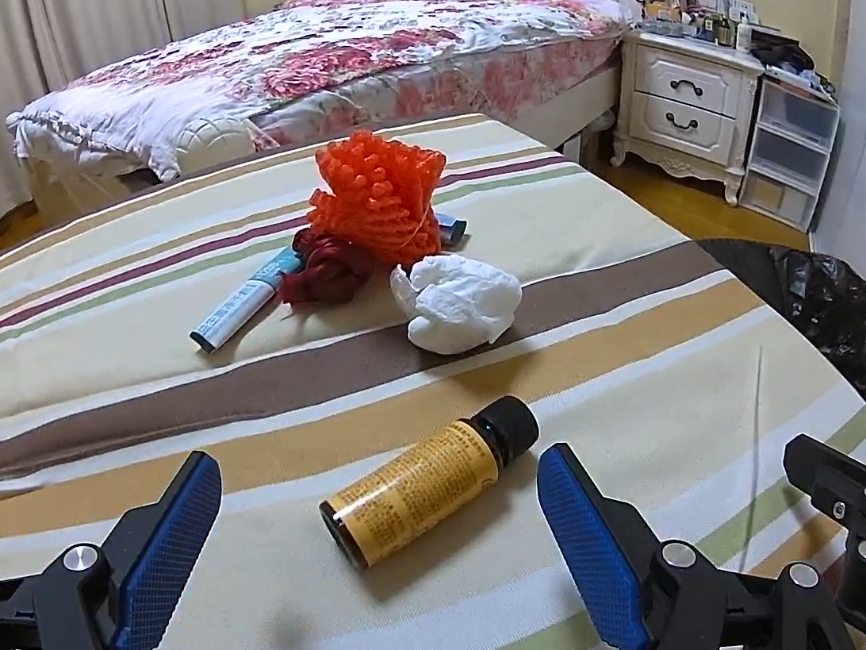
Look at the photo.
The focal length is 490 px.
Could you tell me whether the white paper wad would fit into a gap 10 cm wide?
yes

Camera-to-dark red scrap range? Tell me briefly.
20.9 cm from the camera.

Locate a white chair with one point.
I can't spot any white chair.

